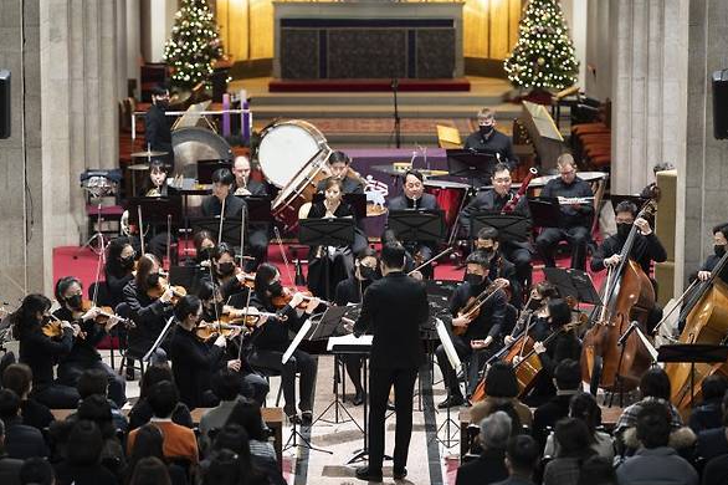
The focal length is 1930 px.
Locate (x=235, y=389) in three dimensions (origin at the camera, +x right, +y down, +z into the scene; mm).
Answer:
(-765, 876, 11487)

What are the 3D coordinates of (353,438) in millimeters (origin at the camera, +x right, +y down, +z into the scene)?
(-79, 1466, 14471)

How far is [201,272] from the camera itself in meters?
15.2

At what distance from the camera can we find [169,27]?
32.6 m

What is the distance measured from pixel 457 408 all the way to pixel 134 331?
103 inches

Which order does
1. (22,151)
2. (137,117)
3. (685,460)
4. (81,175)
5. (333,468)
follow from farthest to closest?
(137,117), (81,175), (22,151), (333,468), (685,460)

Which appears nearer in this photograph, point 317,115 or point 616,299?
point 616,299

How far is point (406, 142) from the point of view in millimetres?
28773

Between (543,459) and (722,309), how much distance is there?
311 centimetres

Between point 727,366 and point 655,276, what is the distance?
491cm

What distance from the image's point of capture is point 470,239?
60.7ft

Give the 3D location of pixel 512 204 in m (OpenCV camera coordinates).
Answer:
(1.40, -0.36, 18.27)

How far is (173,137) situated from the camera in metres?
22.8

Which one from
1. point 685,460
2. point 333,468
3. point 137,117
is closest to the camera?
point 685,460

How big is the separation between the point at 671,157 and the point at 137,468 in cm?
1390

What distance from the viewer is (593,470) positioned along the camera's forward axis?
9.54m

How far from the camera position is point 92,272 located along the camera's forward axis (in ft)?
66.9

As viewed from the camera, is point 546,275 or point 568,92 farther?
point 568,92

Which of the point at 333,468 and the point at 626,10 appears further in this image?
the point at 626,10

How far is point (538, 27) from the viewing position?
29362 mm

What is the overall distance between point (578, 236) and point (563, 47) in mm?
11143

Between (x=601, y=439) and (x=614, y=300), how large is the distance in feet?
12.4

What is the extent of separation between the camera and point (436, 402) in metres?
15.6
